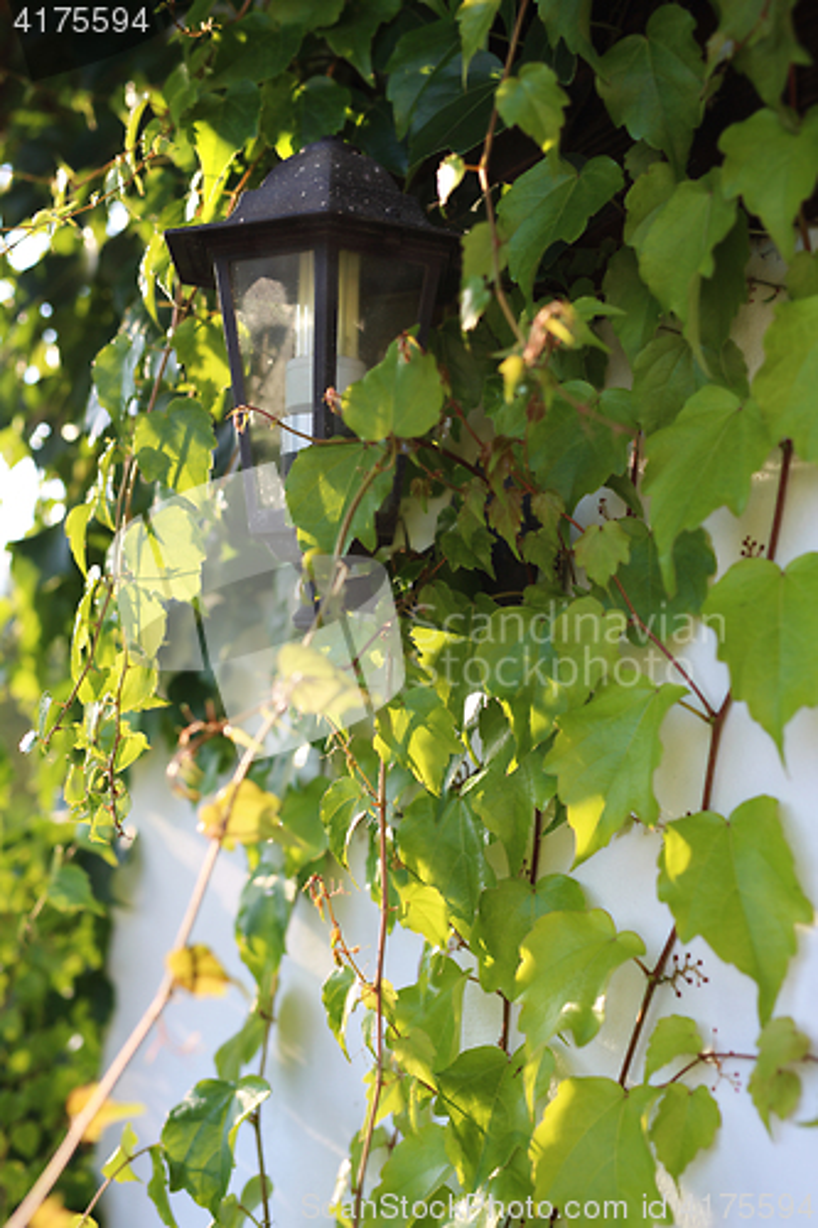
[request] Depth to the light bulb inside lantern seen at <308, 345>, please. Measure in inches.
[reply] 29.4
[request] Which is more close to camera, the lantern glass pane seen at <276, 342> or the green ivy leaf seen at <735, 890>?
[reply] green ivy leaf
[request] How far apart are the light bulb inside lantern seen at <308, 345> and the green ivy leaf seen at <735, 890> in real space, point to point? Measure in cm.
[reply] 45.3
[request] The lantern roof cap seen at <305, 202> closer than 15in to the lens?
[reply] no
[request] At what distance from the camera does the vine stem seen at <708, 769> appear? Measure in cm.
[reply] 67.8
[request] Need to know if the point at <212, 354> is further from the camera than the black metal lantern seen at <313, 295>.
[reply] yes
